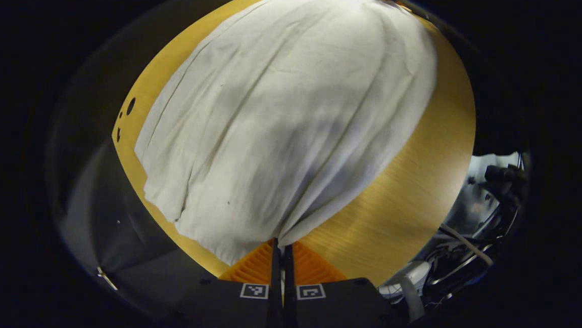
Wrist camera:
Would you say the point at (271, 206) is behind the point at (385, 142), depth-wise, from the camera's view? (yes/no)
yes
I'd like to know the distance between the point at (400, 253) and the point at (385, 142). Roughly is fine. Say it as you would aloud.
five inches
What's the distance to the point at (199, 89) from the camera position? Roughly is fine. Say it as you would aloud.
six inches
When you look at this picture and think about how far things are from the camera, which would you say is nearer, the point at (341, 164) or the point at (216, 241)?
the point at (341, 164)
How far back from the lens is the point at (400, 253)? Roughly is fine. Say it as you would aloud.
four inches
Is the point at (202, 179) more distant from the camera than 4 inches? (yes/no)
yes
